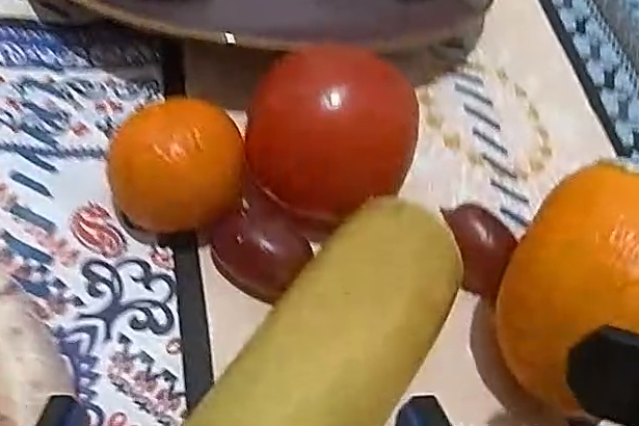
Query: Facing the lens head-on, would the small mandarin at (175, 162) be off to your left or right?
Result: right
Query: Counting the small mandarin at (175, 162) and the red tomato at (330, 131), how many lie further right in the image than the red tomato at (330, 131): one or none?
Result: none
